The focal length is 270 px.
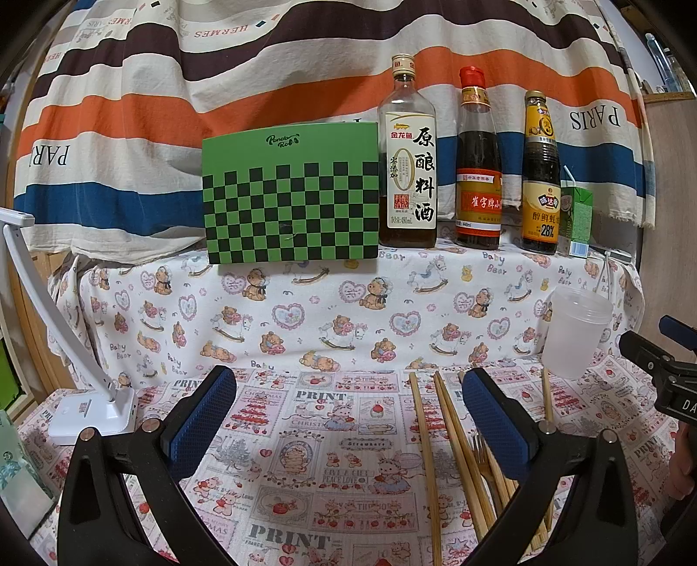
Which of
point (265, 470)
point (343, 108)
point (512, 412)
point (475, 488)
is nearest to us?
point (512, 412)

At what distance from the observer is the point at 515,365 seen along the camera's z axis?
0.305 metres

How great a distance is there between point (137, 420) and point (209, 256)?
0.209 metres

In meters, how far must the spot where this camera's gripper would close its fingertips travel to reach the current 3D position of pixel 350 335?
0.177

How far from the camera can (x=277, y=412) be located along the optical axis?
24.7cm

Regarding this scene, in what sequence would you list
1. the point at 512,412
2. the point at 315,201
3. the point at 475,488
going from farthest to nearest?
the point at 315,201, the point at 475,488, the point at 512,412

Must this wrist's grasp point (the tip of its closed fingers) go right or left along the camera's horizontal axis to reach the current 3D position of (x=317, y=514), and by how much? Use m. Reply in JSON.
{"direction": "left", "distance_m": 0.020}

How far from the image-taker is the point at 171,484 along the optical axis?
4.1 cm

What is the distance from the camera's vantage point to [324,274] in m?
0.281

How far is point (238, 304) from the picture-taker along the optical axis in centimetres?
29.1

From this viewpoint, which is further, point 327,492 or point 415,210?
point 415,210

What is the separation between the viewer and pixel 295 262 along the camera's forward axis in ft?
0.909

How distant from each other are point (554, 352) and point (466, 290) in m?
0.162

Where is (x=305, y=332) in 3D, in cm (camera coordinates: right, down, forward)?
(-4.7, 4.8, 30.3)

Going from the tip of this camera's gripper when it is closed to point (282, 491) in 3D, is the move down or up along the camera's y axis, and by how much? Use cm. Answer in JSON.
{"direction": "down", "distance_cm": 11.7}

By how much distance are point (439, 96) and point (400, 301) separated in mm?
277

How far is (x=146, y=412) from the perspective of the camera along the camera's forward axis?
0.223 meters

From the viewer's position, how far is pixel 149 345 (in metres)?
0.310

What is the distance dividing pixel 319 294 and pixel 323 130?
16.8 centimetres

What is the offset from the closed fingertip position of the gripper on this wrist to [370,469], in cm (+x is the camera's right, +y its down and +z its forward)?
(1.9, 10.9, 4.9)

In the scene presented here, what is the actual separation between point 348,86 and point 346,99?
21 millimetres

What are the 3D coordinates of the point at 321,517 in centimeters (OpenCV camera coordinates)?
(-1.7, 15.7, 13.5)

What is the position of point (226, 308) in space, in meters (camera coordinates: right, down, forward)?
(-0.141, 0.021, 0.292)

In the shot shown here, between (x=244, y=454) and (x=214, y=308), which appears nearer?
(x=244, y=454)

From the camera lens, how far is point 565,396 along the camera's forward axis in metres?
0.222

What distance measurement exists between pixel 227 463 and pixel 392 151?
13.88 inches

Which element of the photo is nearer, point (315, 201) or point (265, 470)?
point (265, 470)
